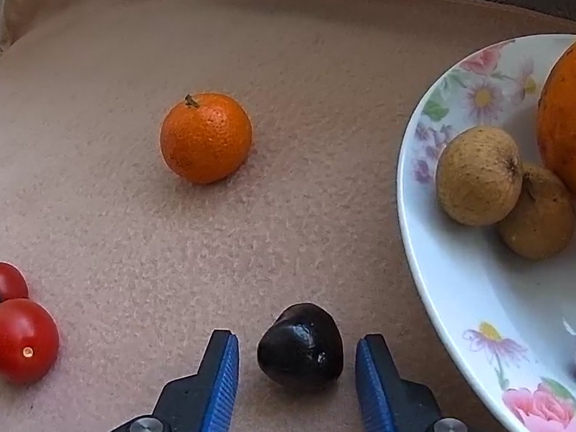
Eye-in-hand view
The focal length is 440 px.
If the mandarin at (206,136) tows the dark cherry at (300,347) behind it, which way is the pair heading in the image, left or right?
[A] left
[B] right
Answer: [A] left
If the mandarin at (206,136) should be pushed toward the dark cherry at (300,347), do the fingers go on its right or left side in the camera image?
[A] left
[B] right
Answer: [A] left
